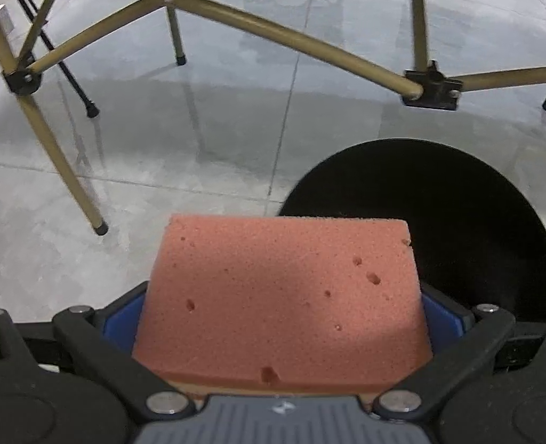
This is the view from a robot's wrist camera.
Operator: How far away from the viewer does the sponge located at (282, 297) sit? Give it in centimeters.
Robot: ~12.6 cm
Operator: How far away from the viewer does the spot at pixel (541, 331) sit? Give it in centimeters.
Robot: ~8.5 cm
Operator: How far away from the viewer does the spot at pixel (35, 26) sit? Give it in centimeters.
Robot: ~34.0 cm
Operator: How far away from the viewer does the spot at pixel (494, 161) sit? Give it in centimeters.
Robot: ~63.0 cm
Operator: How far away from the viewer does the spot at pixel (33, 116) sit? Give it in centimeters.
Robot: ~36.9 cm
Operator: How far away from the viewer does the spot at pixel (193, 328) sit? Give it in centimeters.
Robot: ~11.8 cm
